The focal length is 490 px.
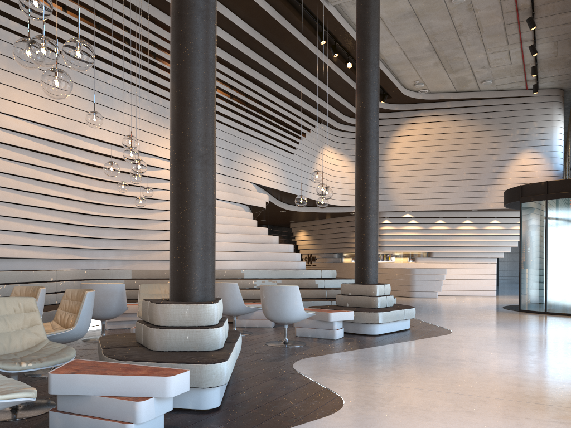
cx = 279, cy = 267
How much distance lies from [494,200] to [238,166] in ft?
27.1

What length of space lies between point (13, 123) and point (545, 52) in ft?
38.4

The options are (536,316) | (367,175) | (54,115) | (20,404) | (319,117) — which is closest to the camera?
(20,404)

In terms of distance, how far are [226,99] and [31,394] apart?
9.08m

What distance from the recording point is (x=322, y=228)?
18.5 meters

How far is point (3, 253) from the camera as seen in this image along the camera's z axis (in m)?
6.44

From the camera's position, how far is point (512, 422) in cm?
317

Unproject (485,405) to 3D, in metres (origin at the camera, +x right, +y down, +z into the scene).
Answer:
(1.48, 1.00, 3.53)

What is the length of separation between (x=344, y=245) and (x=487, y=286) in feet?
16.2

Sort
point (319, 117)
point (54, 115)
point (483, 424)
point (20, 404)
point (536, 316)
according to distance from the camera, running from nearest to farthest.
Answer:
point (483, 424) → point (20, 404) → point (54, 115) → point (536, 316) → point (319, 117)

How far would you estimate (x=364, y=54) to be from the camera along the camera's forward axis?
305 inches

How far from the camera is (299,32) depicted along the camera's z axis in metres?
10.4

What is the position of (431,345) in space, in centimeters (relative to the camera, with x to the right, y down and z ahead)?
(191, 99, 621)

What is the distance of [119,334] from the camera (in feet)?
15.0

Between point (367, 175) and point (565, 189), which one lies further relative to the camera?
point (565, 189)

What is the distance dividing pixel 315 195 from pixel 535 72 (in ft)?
20.8

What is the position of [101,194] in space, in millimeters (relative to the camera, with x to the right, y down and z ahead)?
(-2891, -1172, 7957)

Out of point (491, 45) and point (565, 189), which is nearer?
point (565, 189)

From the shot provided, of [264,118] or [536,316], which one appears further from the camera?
[264,118]

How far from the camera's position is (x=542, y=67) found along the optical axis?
41.7 ft

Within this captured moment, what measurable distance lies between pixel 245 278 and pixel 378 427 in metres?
6.55

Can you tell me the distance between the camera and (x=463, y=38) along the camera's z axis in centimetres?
1111

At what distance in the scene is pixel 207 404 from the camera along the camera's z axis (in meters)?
3.36
